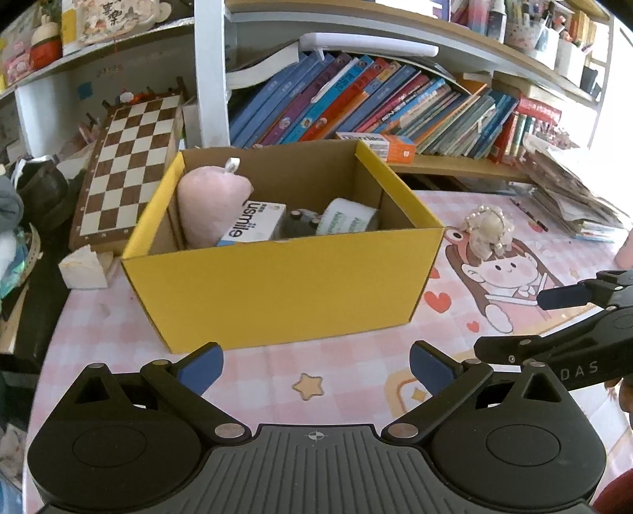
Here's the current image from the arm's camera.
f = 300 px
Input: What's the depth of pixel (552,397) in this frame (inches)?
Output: 2.4 in.
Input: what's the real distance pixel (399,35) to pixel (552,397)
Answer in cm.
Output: Roughly 73.3 cm in a straight line.
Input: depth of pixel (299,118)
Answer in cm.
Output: Somewhere near 47.7 cm.
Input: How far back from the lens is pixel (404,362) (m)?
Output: Estimated at 0.259 m.
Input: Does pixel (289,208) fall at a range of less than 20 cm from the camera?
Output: nope
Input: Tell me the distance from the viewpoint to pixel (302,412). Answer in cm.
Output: About 22.1 cm from the camera.
